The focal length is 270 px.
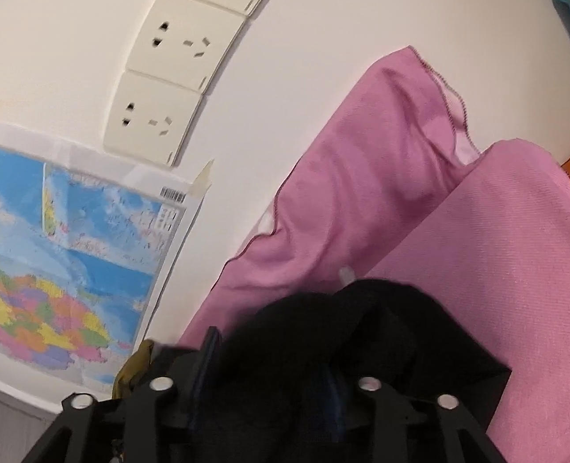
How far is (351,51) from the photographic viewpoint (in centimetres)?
21.4

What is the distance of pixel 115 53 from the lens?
0.179m

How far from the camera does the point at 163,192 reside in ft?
0.939

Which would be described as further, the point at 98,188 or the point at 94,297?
the point at 94,297

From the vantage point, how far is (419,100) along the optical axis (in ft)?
0.732

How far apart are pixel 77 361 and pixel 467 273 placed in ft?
2.852

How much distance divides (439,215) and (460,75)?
182mm

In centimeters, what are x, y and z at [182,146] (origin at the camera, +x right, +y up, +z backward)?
(-10.2, 8.9, -25.7)

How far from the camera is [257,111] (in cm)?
24.7

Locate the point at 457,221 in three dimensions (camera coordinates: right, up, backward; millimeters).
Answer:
(128, 11, -174)

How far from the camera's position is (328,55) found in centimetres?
21.7

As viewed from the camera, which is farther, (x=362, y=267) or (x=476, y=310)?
(x=362, y=267)

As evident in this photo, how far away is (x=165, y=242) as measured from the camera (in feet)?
1.091

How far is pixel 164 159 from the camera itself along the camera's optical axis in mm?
261

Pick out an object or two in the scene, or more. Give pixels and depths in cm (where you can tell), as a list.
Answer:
- black garment (350,336)
- map (40,248): 29.3 cm
- pink pillow (372,159): 26.3 cm

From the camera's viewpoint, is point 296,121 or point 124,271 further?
point 124,271

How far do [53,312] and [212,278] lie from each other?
14.62 inches

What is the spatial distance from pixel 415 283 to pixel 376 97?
0.569 feet
